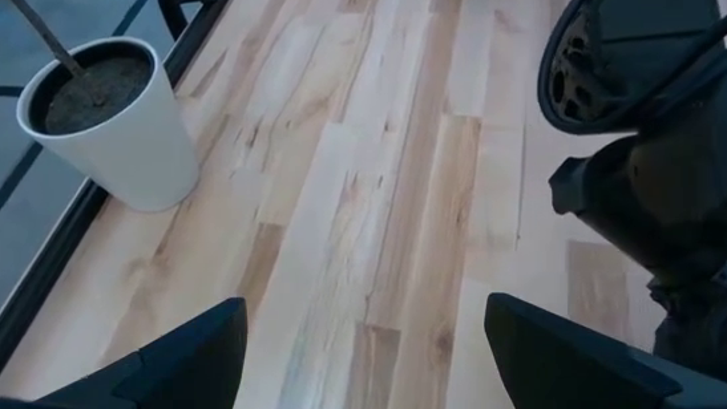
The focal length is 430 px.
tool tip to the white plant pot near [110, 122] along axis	27.9 cm
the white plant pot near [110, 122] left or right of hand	left
